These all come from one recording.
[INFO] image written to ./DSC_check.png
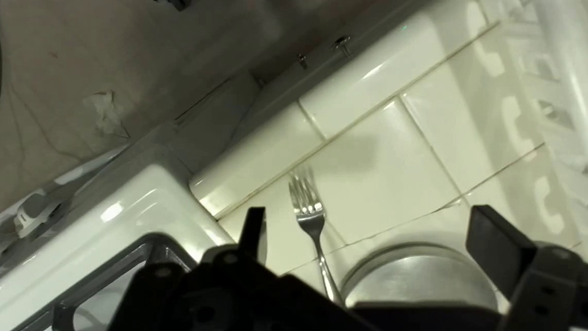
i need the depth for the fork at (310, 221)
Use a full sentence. The fork at (310, 221) appears at a camera distance of 33.5 cm.
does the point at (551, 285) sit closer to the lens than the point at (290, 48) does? yes
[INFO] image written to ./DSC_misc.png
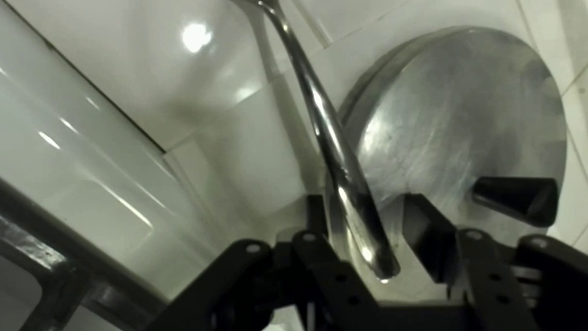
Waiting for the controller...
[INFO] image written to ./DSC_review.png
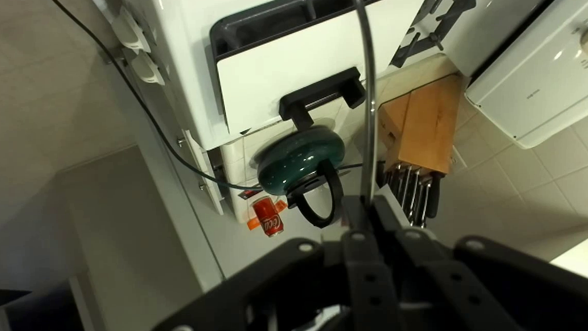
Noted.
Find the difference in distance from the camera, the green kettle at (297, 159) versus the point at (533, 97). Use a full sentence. The front-to-back separation from the point at (533, 97) back to the green kettle at (297, 159) is 15.5 cm.
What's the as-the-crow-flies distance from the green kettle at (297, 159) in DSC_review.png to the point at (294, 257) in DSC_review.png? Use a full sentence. The distance from the green kettle at (297, 159) in DSC_review.png to the point at (294, 257) in DSC_review.png is 71.2 cm.
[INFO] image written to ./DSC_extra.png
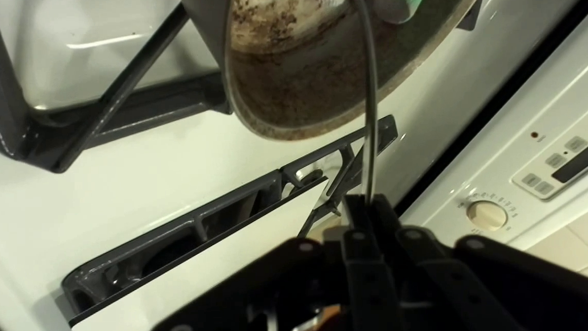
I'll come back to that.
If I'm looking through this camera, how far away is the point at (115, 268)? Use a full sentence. The image puts the point at (115, 268) at a depth of 34.0 cm.
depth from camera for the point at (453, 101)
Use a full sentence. The z-distance from the camera to the point at (453, 101) is 53.7 cm.
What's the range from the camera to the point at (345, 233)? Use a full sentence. The distance from the camera to the point at (345, 233) is 12.9 cm.
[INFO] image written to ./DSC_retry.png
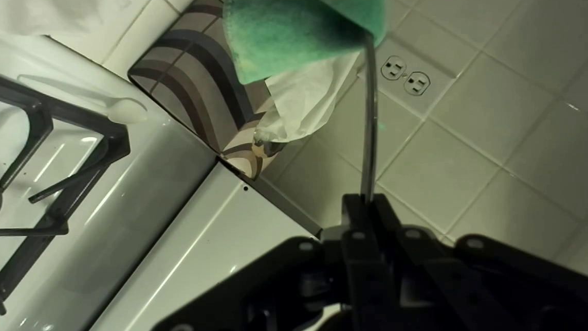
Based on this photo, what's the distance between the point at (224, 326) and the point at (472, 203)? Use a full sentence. Measured point to point, the point at (224, 326) and the point at (472, 203) are 45.1 cm apart.
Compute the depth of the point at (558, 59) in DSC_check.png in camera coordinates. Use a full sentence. Seen from the camera, the point at (558, 59) in DSC_check.png lies at a depth of 19.6 cm.
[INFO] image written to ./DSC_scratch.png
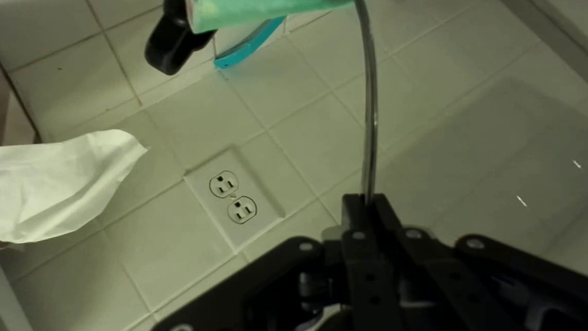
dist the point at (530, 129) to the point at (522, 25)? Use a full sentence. Measured point to point, the point at (530, 129) and the point at (522, 25) are 19.1 cm apart.
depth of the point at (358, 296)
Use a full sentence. The camera sees the point at (358, 296) at a depth of 8.9 cm.
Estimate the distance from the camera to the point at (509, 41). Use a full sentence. The point at (509, 41) lies at roughly 59.0 cm from the camera.
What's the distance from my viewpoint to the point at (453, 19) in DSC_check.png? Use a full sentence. From where the picture was taken, the point at (453, 19) in DSC_check.png is about 28.8 cm away.
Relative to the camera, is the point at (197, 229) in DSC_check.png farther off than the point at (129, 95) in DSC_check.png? no
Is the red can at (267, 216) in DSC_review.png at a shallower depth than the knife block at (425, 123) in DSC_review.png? no
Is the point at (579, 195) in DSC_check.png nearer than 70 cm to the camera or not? yes
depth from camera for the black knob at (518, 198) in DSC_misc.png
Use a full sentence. The range from the camera to the black knob at (518, 198) in DSC_misc.png is 16.7 cm.
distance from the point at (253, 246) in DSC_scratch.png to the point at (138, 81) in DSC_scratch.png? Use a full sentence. The estimated distance from the point at (138, 81) in DSC_scratch.png to the point at (253, 246) in DSC_scratch.png is 23.4 cm.
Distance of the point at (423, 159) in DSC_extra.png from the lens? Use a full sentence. The point at (423, 159) in DSC_extra.png has a depth from the camera of 61.7 cm.
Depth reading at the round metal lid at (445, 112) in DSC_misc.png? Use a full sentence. The estimated depth of the round metal lid at (445, 112) in DSC_misc.png from the camera is 17.2 cm.
